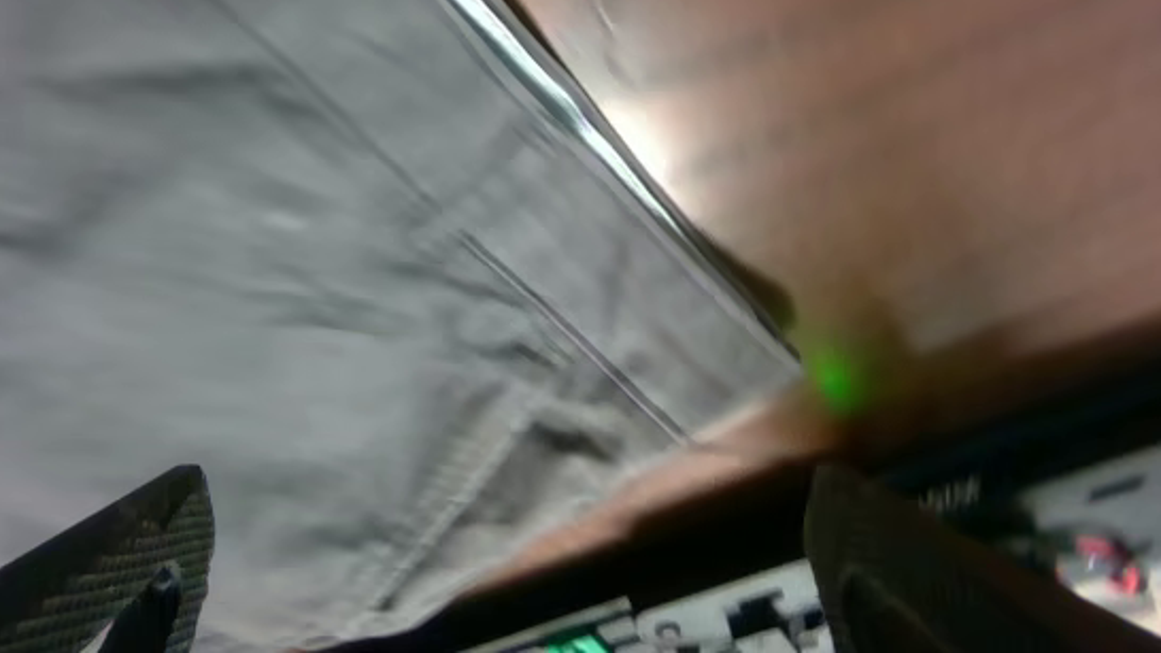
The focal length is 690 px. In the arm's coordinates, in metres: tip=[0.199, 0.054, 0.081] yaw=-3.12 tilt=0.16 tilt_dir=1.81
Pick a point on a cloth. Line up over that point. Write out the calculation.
Cloth: at (234, 241)
Going straight down, the gripper lands at: (493, 206)
Gap right in the picture ~ -0.065 m
Gap up in the picture ~ -0.009 m
Picture right, in the arm's axes = (cos(yaw), sin(yaw)) = (cos(-3.12), sin(-3.12)) = (-1.000, -0.022)
Picture up, in the arm's axes = (-sin(yaw), cos(yaw)) = (0.022, -1.000)
Move = gap right * picture right + gap up * picture up = -0.065 * (-1.000, -0.022) + (-0.009) * (0.022, -1.000) = (0.065, 0.010) m
New position = tip + move = (0.199, 0.054) + (0.065, 0.010) = (0.264, 0.064) m
Length of the move = sqrt(0.065**2 + 0.010**2) = 0.066 m
Lined up already (within 0.02 m)? 0.066 >= 0.02, so no
